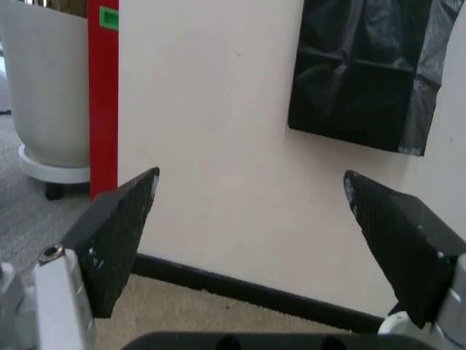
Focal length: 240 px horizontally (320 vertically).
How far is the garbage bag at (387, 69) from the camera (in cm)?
46.2
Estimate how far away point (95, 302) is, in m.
0.08
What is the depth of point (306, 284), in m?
0.66
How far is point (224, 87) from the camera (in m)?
0.55
